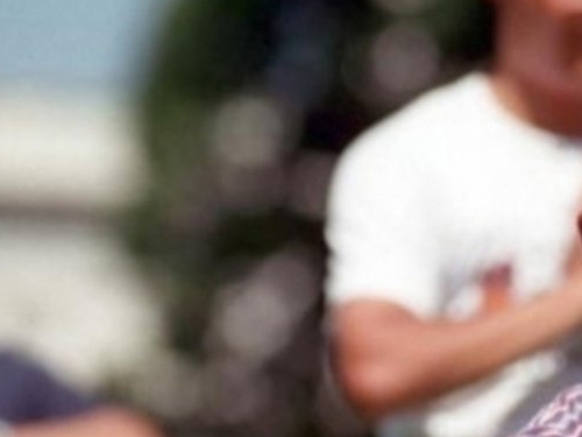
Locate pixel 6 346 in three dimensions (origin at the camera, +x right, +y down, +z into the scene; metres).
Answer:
(-0.55, 0.25, 16.04)

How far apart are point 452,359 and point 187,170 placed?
183ft

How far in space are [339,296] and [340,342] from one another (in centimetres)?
21

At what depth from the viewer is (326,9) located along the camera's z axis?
6446 cm

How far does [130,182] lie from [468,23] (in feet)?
46.8

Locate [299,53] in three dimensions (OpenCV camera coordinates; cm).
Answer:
(7, -131, 6540)

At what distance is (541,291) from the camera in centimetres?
1233

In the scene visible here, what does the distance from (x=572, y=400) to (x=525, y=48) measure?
3.91 metres

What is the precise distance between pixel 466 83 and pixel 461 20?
143ft

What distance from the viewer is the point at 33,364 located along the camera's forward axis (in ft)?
52.2

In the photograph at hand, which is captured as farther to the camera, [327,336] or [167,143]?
[167,143]

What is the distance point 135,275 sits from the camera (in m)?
71.0

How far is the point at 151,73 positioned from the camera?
67785 millimetres

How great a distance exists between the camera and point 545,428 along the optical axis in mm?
9059

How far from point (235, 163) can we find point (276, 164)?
41.3 inches

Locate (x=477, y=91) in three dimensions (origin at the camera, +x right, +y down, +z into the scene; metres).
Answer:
(0.30, -0.20, 13.06)

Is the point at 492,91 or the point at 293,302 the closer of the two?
the point at 492,91

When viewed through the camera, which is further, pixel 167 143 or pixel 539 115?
pixel 167 143

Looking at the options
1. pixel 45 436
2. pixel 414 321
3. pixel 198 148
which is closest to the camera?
pixel 414 321

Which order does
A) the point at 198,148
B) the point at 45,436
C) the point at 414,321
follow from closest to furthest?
the point at 414,321 → the point at 45,436 → the point at 198,148

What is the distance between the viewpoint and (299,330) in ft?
237

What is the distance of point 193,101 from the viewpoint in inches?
2639

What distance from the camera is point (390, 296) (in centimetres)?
1262
